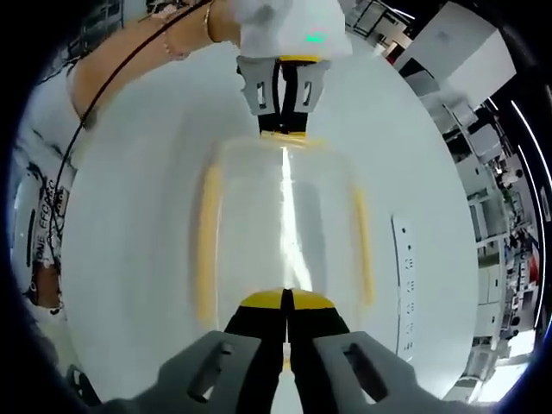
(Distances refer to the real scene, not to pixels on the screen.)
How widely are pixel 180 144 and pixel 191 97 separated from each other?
114 millimetres

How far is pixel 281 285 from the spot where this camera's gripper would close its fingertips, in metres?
0.079

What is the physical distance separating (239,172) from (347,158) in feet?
0.599

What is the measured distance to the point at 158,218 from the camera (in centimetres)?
18.0

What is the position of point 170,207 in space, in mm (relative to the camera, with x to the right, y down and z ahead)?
(-138, -3, 188)

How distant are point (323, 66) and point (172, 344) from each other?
328 millimetres

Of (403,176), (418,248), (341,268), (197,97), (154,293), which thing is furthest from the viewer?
(403,176)

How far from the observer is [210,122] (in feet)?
0.790

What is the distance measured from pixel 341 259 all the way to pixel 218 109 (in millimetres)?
298

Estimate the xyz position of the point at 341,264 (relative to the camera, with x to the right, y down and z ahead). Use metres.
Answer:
(0.075, 0.073, 0.228)

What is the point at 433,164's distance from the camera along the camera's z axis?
16.64 inches

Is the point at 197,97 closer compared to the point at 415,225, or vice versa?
the point at 197,97

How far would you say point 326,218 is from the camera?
9.56 inches

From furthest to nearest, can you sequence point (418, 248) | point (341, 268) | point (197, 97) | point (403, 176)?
point (403, 176), point (418, 248), point (197, 97), point (341, 268)

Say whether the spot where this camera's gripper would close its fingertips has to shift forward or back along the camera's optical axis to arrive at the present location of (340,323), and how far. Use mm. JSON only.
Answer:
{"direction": "back", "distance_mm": 61}

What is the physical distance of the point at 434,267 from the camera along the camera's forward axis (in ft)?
0.939

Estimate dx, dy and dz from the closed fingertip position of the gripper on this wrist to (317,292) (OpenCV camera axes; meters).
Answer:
(0.029, 0.047, 0.079)

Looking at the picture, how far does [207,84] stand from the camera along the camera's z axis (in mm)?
266

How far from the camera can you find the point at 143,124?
206 millimetres

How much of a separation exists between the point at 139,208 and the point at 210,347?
207 mm

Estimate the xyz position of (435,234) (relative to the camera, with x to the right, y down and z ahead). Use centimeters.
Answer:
(35.1, 5.7, 31.7)

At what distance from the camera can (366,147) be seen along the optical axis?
1.056 ft

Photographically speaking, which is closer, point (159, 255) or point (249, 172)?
point (159, 255)

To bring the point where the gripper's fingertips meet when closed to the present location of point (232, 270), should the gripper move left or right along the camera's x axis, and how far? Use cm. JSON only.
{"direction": "left", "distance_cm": 6.9}

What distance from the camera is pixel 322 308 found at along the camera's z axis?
0.081 metres

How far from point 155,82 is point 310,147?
35.7 cm
